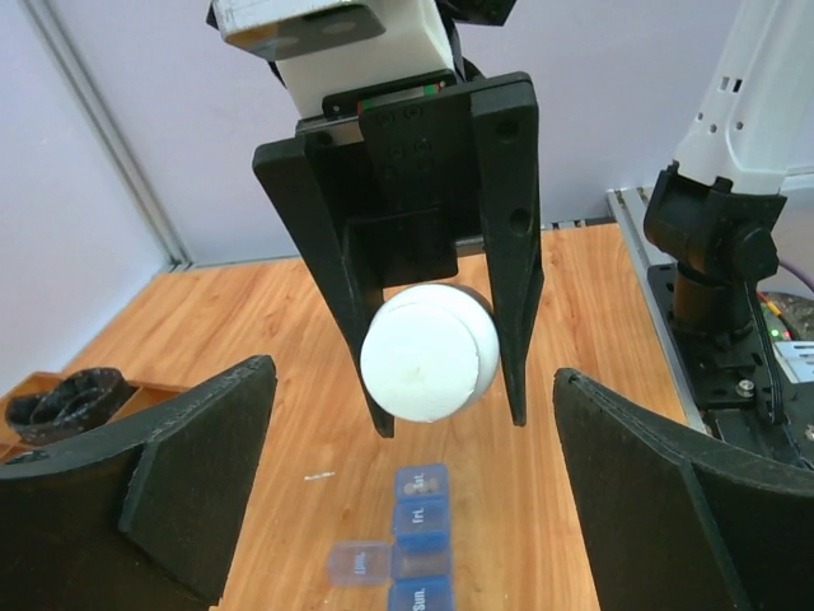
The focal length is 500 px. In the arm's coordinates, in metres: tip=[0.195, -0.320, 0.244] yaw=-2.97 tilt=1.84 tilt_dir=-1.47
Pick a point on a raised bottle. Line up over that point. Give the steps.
Raised bottle: pixel (426, 353)
Spot straight below the gripper: (425, 412)
Error right in the image: about 0.004 m
Error up in the image: about 0.010 m
Image right, in the arm's axes = (cos(yaw), sin(yaw)) = (cos(-2.97), sin(-2.97)) = (-0.985, -0.171)
Image up, in the arm's axes = (-sin(yaw), cos(yaw)) = (0.171, -0.985)
Move = error right * image right + error up * image up = 0.004 * (-0.985, -0.171) + 0.010 * (0.171, -0.985) = (-0.002, -0.011) m
New position = tip + move = (0.195, -0.320) + (-0.002, -0.011) = (0.193, -0.331) m
Length of the move = sqrt((-0.002)^2 + (-0.011)^2) = 0.011 m
Lined up already (within 0.02 m)? 0.011 < 0.02, so yes
